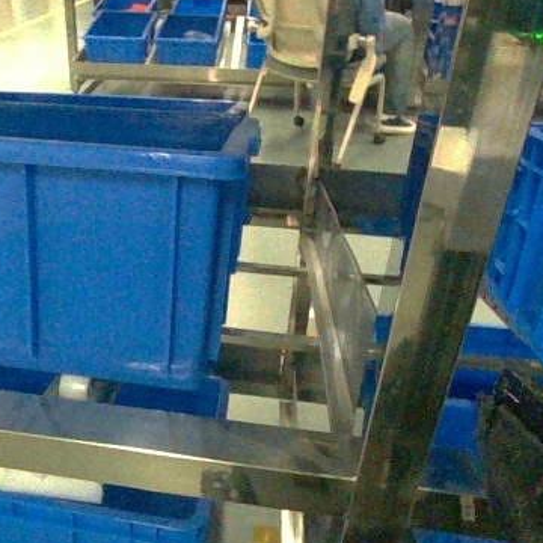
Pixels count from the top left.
Figure out whether the shelf rail at pixel (141,439) lies left or right of the hand.
Left
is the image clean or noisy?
noisy and a bit soft
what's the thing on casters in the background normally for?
sitting on
How far should I advance the hand so its fingertips are level with the shelf rail at pixel (141,439) in mm?
Roughly 210 mm
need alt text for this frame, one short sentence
Blue plastic bins on a metal rack, with a person seated on a chair in the background.
